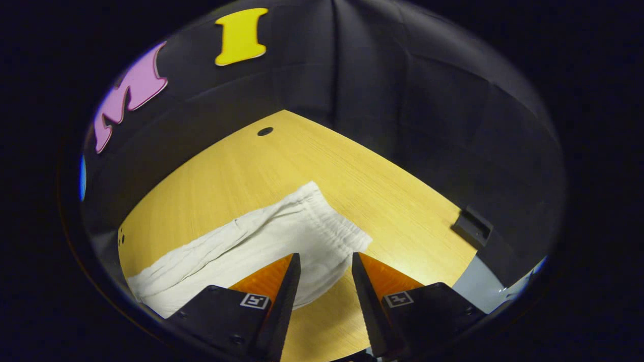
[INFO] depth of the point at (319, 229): 22.4cm
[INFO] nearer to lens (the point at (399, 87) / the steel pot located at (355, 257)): not visible
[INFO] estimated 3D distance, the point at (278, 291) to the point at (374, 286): 5.8cm
